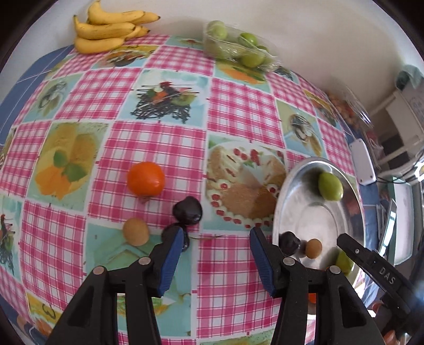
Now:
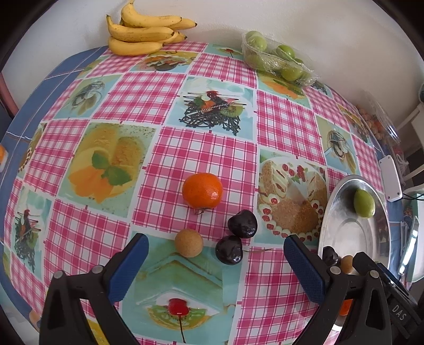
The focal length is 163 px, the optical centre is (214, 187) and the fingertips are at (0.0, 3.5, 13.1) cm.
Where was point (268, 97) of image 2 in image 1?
[224, 84]
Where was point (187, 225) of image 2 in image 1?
[135, 214]
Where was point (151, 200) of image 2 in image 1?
[103, 192]
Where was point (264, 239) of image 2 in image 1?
[215, 225]
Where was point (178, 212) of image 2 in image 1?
[127, 202]
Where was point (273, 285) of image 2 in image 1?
[229, 273]
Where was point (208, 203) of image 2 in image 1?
[149, 191]
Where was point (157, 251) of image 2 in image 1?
[110, 242]
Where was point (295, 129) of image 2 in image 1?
[251, 113]
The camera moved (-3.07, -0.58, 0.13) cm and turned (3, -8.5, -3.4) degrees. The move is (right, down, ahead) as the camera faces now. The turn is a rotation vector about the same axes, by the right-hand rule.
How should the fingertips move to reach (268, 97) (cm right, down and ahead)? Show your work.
In image 1: (224, 84)
Lens distortion: too large to triangulate
Depth by eye ≈ 23.8 cm
Right of the camera ≈ 9.2 cm
Down from the camera ≈ -15.4 cm
Offset = (right, down, depth) − fingertips = (9.2, -15.4, 23.8) − (0.0, 3.5, 13.1) = (9.2, -18.9, 10.7) cm
Between the fingers? no
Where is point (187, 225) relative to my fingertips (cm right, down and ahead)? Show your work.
In image 1: (135, 214)
Lens distortion: too large to triangulate
Depth by eye ≈ 15.3 cm
Right of the camera ≈ -2.7 cm
Down from the camera ≈ 3.7 cm
Offset = (right, down, depth) − fingertips = (-2.7, 3.7, 15.3) − (0.0, 3.5, 13.1) = (-2.7, 0.2, 2.2) cm
Between the fingers? no
